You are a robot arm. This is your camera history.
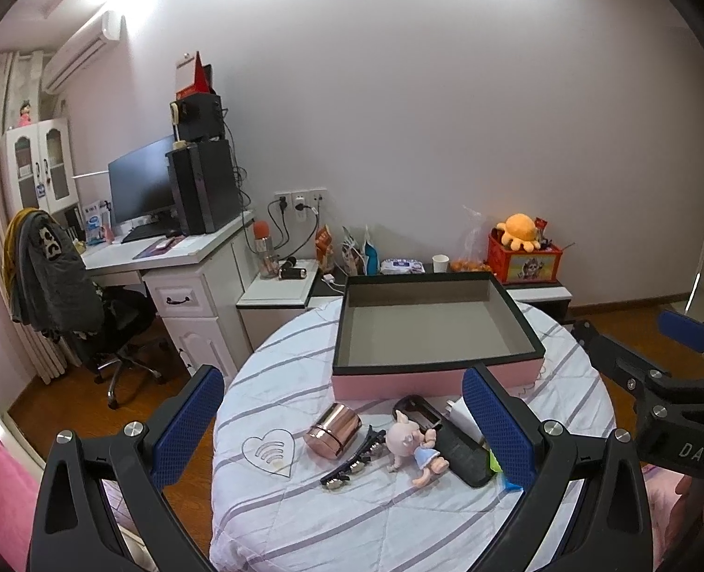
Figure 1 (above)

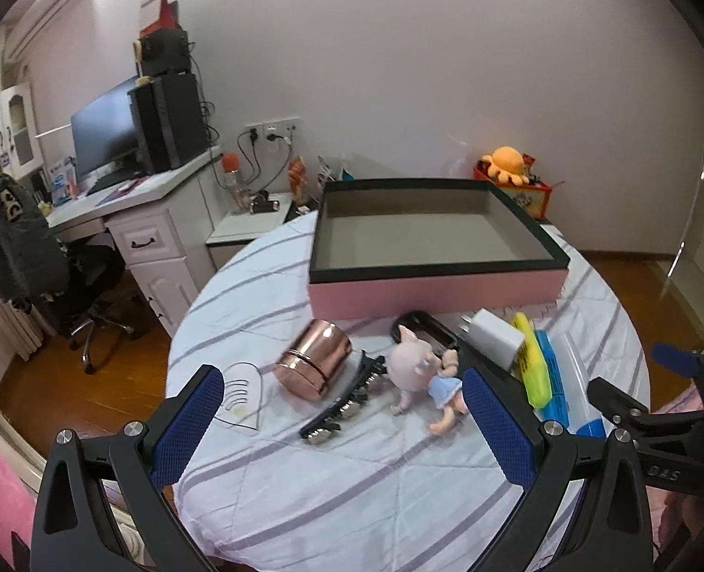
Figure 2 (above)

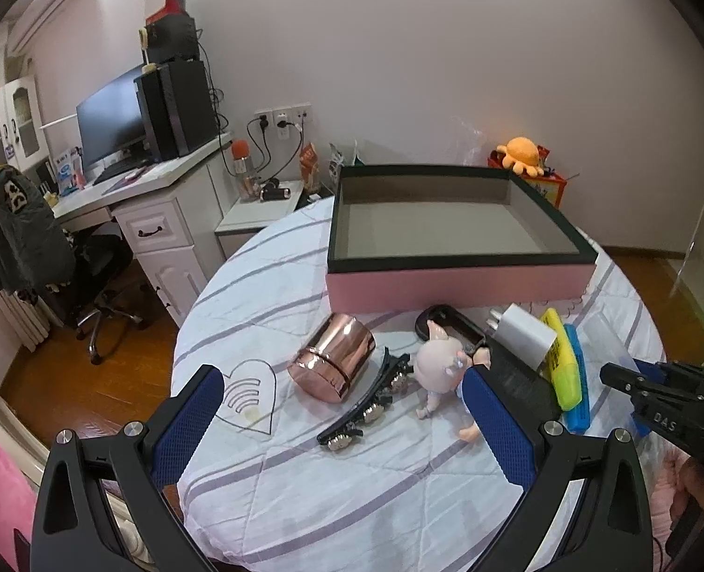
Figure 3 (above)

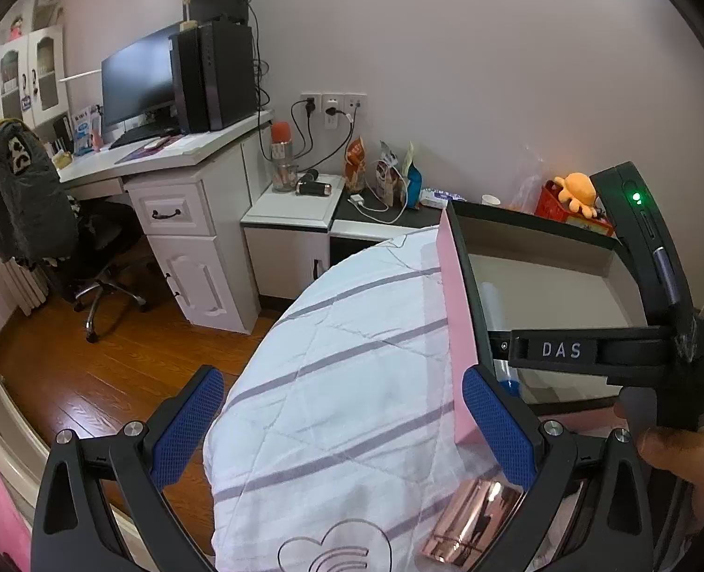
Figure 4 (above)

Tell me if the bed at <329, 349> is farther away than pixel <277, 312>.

No

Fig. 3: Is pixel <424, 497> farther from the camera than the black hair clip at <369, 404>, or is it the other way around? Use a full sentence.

When pixel <424, 497> and the black hair clip at <369, 404> are compared by camera distance, the farther is the black hair clip at <369, 404>.

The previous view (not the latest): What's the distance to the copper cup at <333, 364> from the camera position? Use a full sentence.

The distance from the camera to the copper cup at <333, 364> comes out to 0.18m.

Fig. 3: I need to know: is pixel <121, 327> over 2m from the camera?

No

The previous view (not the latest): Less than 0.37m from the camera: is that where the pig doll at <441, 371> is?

Yes

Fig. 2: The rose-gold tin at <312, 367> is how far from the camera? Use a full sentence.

The photo places the rose-gold tin at <312, 367> at a depth of 0.20m.

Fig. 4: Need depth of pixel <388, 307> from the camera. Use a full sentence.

The distance from the camera to pixel <388, 307> is 0.25m.

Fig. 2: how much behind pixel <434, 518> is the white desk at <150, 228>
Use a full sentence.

The white desk at <150, 228> is farther from the camera than pixel <434, 518> by 0.62m.

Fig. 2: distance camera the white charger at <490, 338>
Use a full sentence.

The photo places the white charger at <490, 338> at a depth of 0.22m.

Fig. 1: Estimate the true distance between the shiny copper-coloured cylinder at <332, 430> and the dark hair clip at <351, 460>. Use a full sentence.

As the crow flies, the shiny copper-coloured cylinder at <332, 430> to the dark hair clip at <351, 460> is 0.04m.

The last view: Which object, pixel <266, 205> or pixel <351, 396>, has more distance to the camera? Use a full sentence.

From the camera's viewpoint, the farther of pixel <266, 205> and pixel <351, 396> is pixel <266, 205>.

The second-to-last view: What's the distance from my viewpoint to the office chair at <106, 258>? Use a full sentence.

Along the camera's viewing axis, the office chair at <106, 258> is 0.97m out.

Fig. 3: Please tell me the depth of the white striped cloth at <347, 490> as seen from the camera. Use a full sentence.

The distance from the camera to the white striped cloth at <347, 490> comes out to 0.15m.

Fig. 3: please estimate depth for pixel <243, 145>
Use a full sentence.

The distance from the camera to pixel <243, 145> is 0.96m.

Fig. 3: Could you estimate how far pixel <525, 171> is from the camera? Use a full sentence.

Looking through the camera, pixel <525, 171> is about 0.93m away.

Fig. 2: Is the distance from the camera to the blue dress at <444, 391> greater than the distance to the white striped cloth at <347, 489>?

Yes

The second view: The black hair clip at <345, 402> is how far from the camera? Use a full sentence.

The camera sees the black hair clip at <345, 402> at a depth of 0.20m.

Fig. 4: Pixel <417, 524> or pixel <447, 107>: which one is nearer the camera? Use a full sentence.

Between pixel <417, 524> and pixel <447, 107>, the one more in the foreground is pixel <417, 524>.

